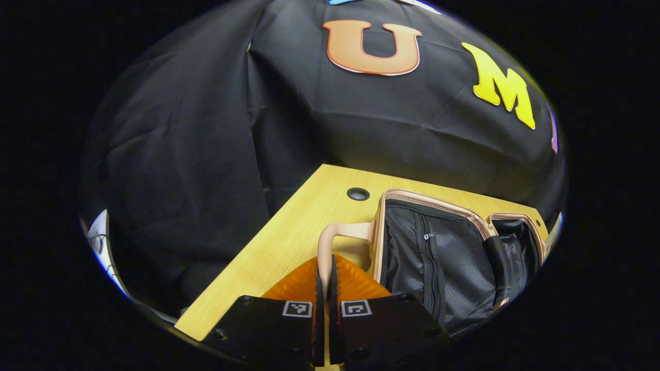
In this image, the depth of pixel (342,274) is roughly 104 mm.
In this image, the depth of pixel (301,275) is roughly 101 mm.
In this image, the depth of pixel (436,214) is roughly 211 mm.
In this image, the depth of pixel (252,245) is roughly 199 mm.
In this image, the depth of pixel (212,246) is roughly 472 mm.
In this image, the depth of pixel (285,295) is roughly 74 mm.
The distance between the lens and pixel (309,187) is 357 mm.
